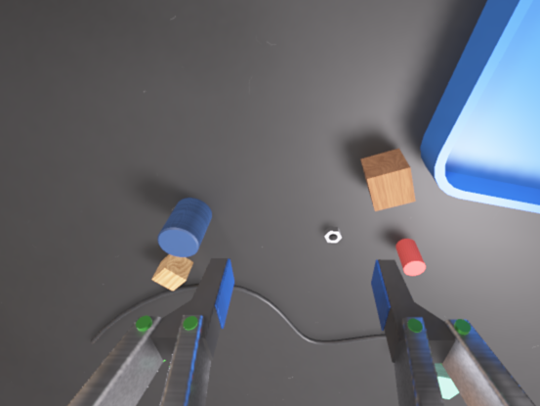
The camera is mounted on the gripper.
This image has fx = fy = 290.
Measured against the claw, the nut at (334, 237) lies right.
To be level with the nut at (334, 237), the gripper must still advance 11.2cm.
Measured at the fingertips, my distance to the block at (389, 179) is 10.4cm.
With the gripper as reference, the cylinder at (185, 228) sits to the left.
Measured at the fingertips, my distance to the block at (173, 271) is 18.8cm.
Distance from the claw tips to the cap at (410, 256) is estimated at 15.7cm.
